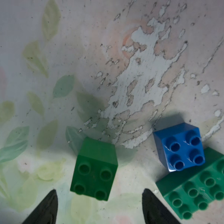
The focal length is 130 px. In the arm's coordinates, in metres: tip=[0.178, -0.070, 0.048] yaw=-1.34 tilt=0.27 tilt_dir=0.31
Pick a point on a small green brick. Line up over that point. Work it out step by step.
Small green brick: at (93, 170)
Where the gripper would land: (99, 188)
Offset right in the picture ~ -0.005 m
Offset up in the picture ~ 0.013 m
Picture right, in the arm's axes = (cos(yaw), sin(yaw)) = (cos(-1.34), sin(-1.34)) = (0.229, -0.973)
Picture up, in the arm's axes = (-sin(yaw), cos(yaw)) = (0.973, 0.229)
Move = offset right * picture right + offset up * picture up = -0.005 * (0.229, -0.973) + 0.013 * (0.973, 0.229) = (0.012, 0.008) m
New position = tip + move = (0.178, -0.070) + (0.012, 0.008) = (0.190, -0.062) m
Length of the move = sqrt(0.012**2 + 0.008**2) = 0.014 m
Lined up to begin with (within 0.02 m)? 0.014 < 0.02, so yes
